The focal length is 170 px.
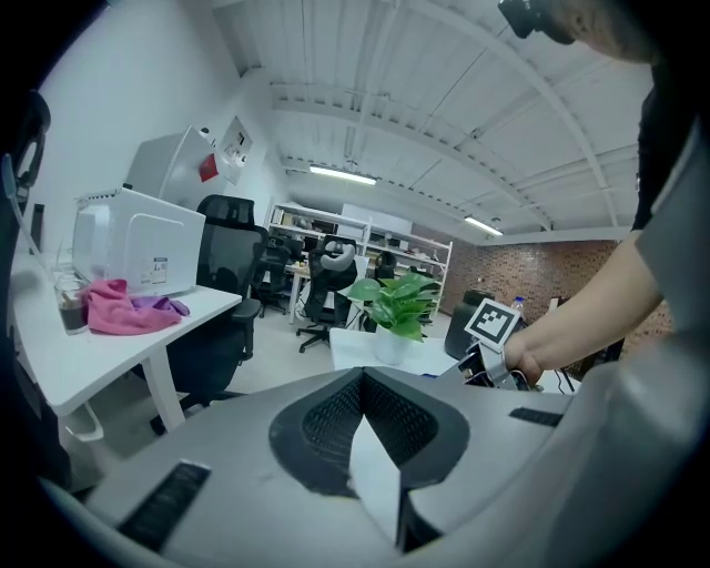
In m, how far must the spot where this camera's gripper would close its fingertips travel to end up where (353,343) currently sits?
0.35

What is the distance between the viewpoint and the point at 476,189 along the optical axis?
2.57 meters

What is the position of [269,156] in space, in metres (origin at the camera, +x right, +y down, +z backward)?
(-1.510, -2.130, -2.251)

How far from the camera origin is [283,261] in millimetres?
2337

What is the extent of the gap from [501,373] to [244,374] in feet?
5.36

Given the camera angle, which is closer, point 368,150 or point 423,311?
point 423,311

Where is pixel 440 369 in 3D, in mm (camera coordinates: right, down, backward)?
(213, 226, -374)

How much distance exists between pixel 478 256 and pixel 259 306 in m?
5.56

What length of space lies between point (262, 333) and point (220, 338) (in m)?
1.39

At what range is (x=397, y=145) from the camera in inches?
84.74

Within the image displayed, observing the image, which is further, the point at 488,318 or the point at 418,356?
the point at 418,356

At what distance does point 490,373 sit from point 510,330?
67 millimetres

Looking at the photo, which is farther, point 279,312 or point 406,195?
point 406,195

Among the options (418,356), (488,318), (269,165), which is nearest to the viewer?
(488,318)

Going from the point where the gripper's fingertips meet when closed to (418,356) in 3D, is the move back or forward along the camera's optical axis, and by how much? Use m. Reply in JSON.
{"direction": "forward", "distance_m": 0.326}

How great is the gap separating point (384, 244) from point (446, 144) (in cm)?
220.0

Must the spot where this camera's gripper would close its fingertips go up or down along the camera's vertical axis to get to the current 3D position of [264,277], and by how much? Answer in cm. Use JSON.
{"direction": "up", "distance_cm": 11.2}

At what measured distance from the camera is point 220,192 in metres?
0.91

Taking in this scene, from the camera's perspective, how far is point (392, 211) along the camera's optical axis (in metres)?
4.12

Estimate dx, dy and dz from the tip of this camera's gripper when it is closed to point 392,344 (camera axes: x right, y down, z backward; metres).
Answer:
(0.068, 0.086, -0.245)

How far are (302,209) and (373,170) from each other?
164.5 cm

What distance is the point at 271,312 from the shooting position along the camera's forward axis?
242.2 centimetres

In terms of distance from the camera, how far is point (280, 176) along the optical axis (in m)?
3.01

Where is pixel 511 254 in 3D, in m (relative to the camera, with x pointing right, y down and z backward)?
(3.964, -0.706, -3.375)

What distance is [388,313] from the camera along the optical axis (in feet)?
1.26

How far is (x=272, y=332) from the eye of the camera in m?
1.89

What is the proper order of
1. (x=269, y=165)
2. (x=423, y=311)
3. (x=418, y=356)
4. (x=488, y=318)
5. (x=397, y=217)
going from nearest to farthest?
(x=488, y=318) → (x=423, y=311) → (x=418, y=356) → (x=269, y=165) → (x=397, y=217)
